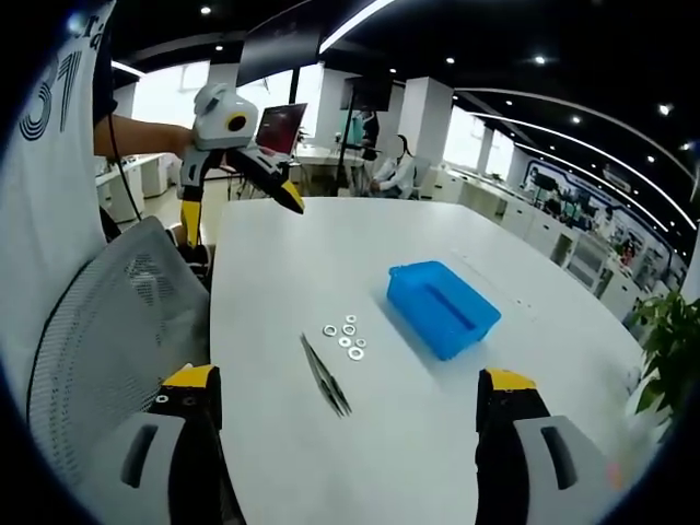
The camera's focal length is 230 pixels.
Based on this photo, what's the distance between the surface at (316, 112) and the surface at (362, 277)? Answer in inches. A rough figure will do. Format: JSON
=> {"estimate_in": 168}
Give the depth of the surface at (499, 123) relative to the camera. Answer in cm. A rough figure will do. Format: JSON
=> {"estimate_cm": 419}
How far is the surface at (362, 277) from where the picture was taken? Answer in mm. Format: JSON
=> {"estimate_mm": 432}
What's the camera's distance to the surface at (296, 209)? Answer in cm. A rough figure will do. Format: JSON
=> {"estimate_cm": 29}
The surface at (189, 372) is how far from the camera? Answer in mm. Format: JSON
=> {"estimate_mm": 86}
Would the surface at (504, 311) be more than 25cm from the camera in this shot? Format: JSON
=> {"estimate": true}
